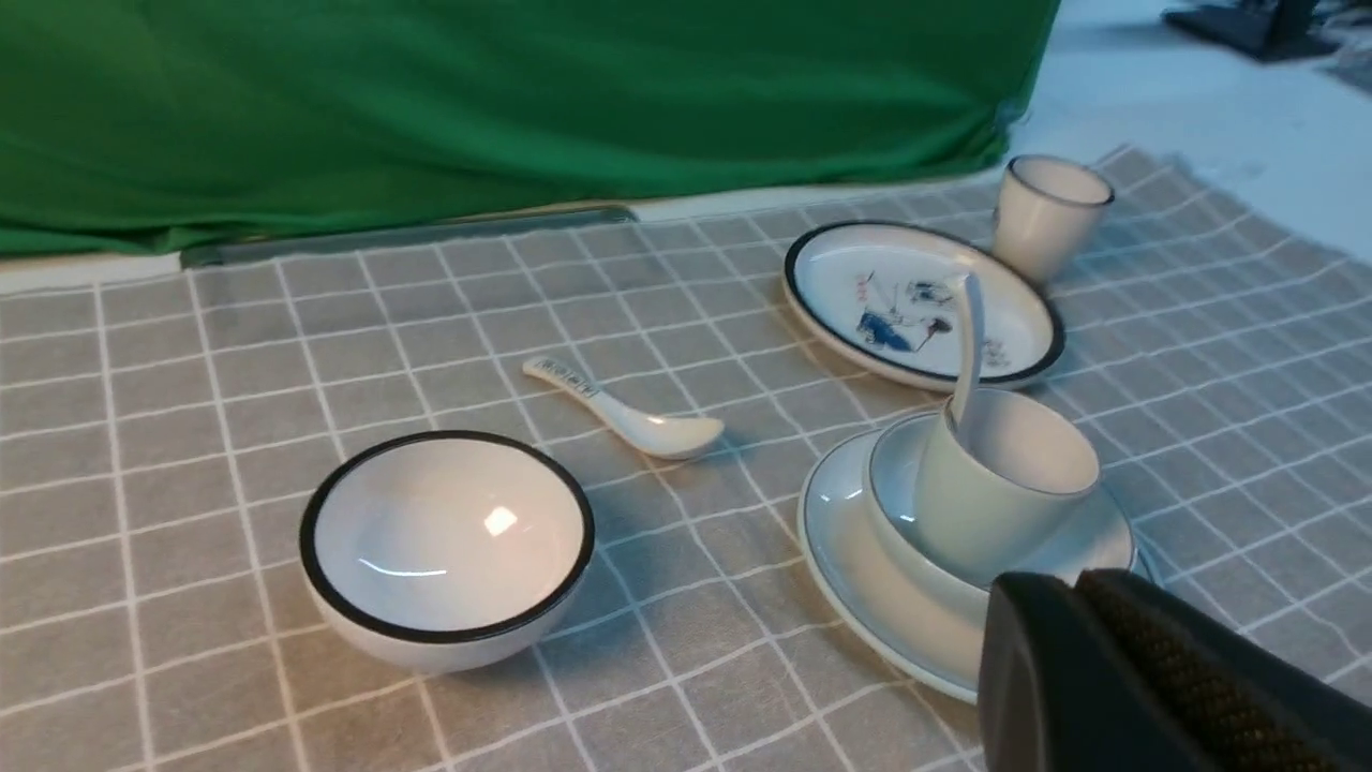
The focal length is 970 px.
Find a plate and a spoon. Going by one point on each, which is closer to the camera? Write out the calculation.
Plate: pixel (869, 269), depth ≈ 69.9 cm
Spoon: pixel (669, 438), depth ≈ 50.9 cm
Depths: 50.9 < 69.9
Closer: spoon
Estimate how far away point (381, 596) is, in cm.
37.1
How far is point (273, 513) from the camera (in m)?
0.441
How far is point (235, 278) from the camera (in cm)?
56.5
